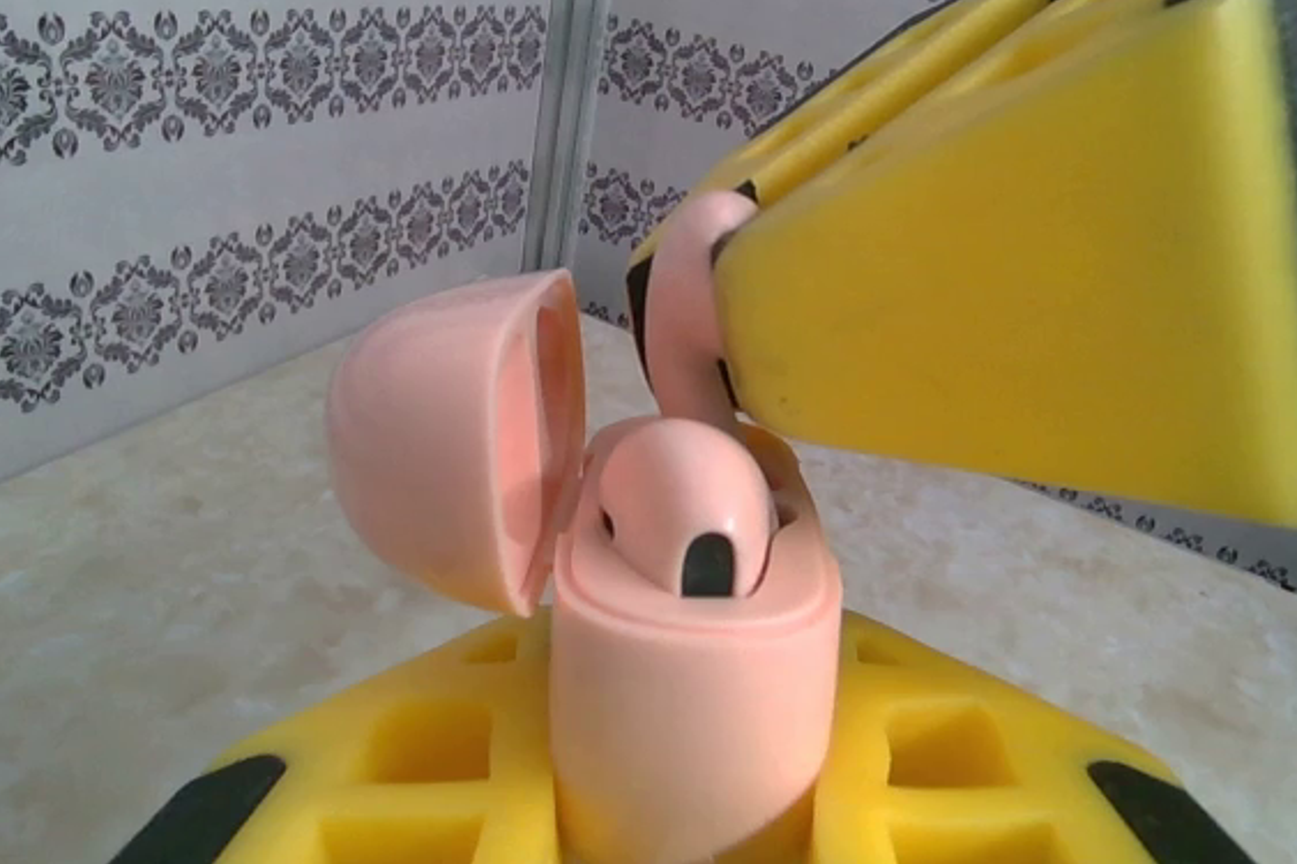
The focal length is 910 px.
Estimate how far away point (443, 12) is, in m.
0.659
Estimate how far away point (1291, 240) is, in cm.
5.4
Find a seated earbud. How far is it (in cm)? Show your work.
Position in the image: (683, 491)
Edges: (686, 420), (686, 595)
Apparent size = 595 − 420 = 175 px
Actual size ≈ 1.3 cm
Distance from the camera = focal length × actual size ÷ apparent size = 910 × 1.3 ÷ 175 = 6.8 cm
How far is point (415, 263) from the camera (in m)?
0.727
